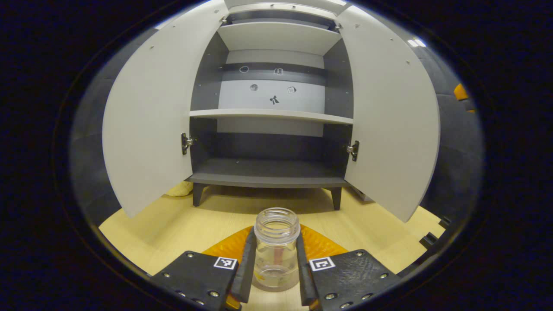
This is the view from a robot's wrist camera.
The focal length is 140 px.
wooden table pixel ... (173, 224)
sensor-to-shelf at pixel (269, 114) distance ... 12.5 in.
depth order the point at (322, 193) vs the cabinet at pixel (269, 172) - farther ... The point at (322, 193).
